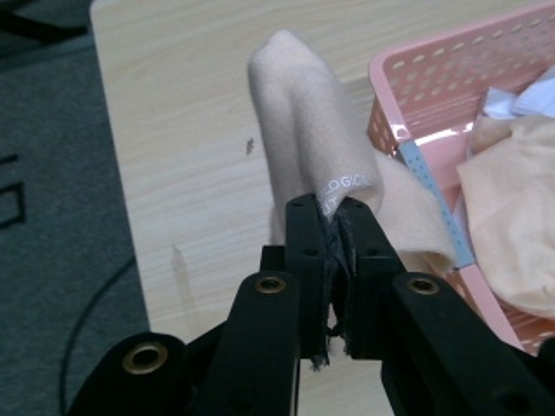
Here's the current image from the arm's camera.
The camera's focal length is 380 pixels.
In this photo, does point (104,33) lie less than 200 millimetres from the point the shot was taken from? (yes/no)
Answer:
no
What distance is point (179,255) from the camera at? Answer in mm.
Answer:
About 302 millimetres.
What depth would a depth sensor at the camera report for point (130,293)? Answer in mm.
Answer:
It's roughly 942 millimetres from the lens.
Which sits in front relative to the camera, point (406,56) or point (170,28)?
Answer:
Point (406,56), by the look of it.
